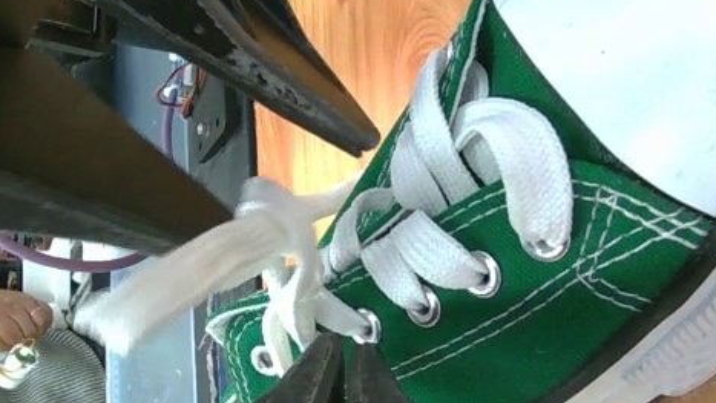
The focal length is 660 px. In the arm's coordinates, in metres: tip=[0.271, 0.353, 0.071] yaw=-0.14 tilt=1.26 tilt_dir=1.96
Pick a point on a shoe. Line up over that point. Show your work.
Shoe: at (601, 204)
Going straight down, the gripper lands at: (531, 345)
Error right in the picture ~ 0.058 m
Error up in the picture ~ 0.026 m
Picture right, in the arm's axes = (cos(yaw), sin(yaw)) = (cos(-0.14), sin(-0.14)) = (0.990, -0.140)
Picture up, in the arm's axes = (-sin(yaw), cos(yaw)) = (0.140, 0.990)
Move = error right * picture right + error up * picture up = 0.058 * (0.990, -0.140) + 0.026 * (0.140, 0.990) = (0.061, 0.018) m
Target = tip + move = (0.271, 0.353) + (0.061, 0.018) = (0.332, 0.371) m
Distance to move = sqrt(0.061**2 + 0.018**2) = 0.064 m
Lined up before the move (within 0.02 m)? 0.064 >= 0.02, so no
